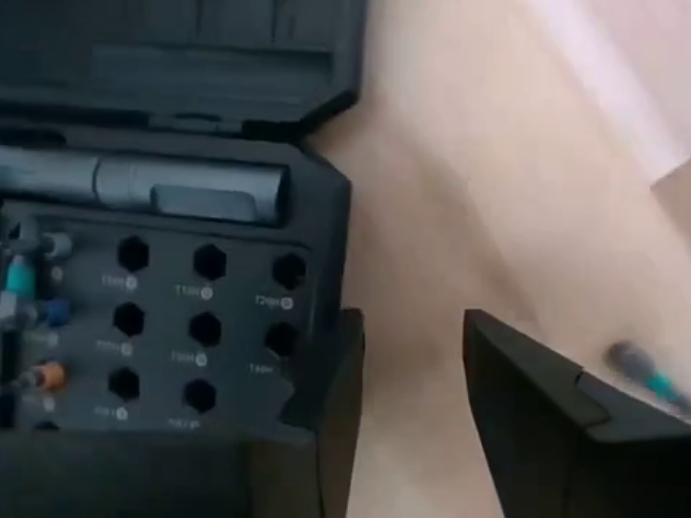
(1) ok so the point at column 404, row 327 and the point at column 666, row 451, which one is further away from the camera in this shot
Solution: the point at column 404, row 327
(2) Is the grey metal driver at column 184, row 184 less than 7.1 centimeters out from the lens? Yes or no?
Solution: no
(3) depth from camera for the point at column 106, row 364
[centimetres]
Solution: 11.5 centimeters
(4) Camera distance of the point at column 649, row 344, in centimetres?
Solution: 10.6 centimeters
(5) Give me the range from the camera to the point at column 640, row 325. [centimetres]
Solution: 10.6 centimeters
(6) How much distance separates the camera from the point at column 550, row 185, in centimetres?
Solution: 10.7 centimeters
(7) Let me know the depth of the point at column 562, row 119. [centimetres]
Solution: 10.6 centimeters
